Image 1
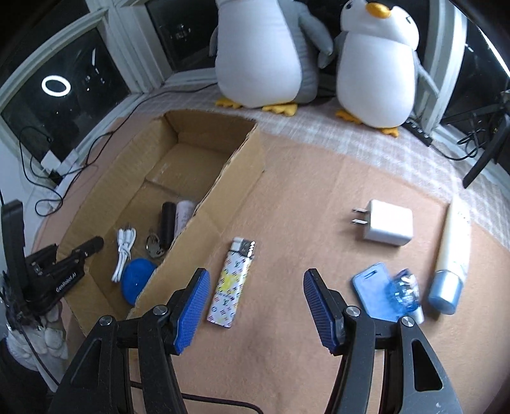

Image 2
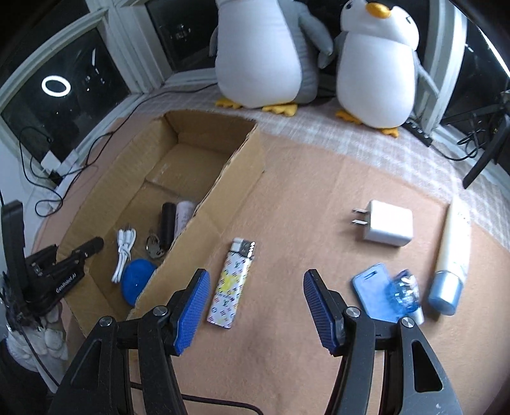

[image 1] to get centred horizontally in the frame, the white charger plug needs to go left.
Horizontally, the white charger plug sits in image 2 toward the right.
